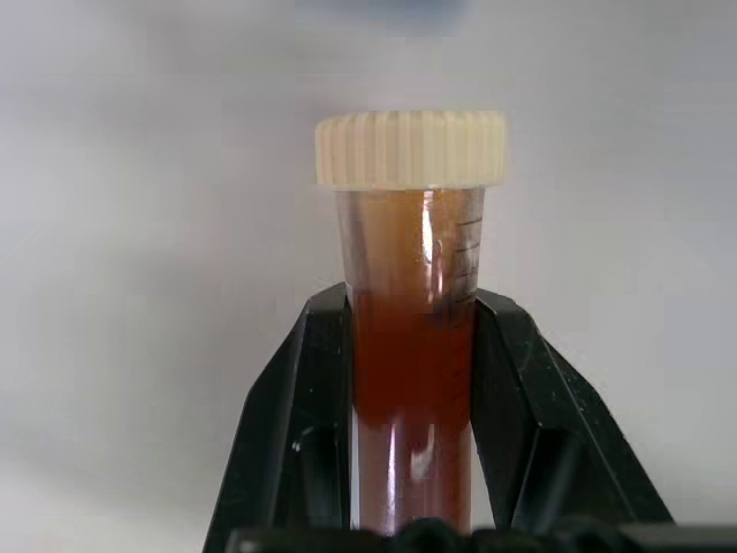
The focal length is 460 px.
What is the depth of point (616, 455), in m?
0.06
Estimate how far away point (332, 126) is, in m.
0.07
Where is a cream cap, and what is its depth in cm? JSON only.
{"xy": [372, 150], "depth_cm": 7.0}
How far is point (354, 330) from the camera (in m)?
0.08
